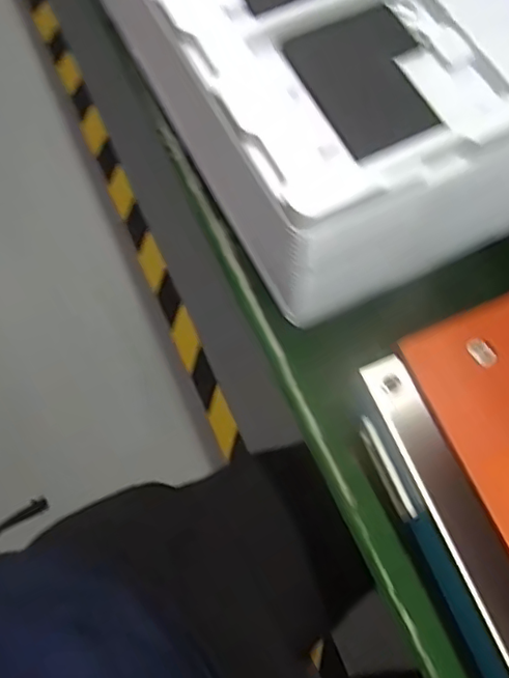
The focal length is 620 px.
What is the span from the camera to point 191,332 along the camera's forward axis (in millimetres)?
1169

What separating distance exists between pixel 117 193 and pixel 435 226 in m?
1.078

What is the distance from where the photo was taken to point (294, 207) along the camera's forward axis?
267mm

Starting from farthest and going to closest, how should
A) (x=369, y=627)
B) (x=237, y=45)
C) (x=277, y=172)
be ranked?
(x=369, y=627), (x=237, y=45), (x=277, y=172)

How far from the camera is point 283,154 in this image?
27.9 centimetres

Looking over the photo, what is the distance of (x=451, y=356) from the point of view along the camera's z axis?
0.771 ft

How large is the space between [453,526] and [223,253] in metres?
0.209

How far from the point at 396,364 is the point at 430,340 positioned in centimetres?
4.9

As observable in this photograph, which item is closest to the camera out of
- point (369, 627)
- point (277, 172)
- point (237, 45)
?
point (277, 172)

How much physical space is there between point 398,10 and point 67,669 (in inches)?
14.23

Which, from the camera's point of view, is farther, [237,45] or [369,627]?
[369,627]

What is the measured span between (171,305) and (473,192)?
3.203 ft

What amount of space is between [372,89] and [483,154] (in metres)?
0.067

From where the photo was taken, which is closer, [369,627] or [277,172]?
[277,172]

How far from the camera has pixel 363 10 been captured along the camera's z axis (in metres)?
0.315

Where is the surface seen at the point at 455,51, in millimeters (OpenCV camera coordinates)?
(101, -143, 304)

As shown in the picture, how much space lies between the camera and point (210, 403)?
1.110 meters

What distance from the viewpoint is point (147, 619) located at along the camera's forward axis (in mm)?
394

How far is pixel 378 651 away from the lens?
0.546 m

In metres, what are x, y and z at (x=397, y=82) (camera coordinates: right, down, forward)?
(0.073, -0.128, 0.308)

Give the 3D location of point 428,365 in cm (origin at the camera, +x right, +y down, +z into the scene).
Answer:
(6.8, 1.0, 23.6)

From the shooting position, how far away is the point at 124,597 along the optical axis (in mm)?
395

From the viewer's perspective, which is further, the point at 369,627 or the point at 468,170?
the point at 369,627
